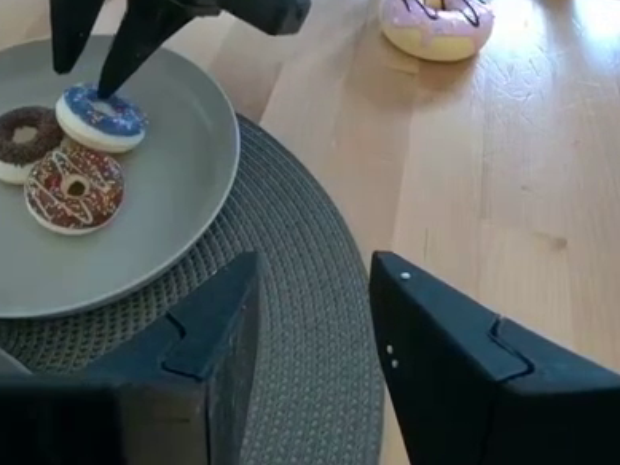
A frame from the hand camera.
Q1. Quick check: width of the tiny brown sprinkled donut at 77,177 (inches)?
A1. about 1.9 in

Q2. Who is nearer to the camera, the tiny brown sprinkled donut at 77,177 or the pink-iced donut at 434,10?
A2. the tiny brown sprinkled donut

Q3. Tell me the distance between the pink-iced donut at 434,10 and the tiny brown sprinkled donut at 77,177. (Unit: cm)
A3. about 26.8 cm

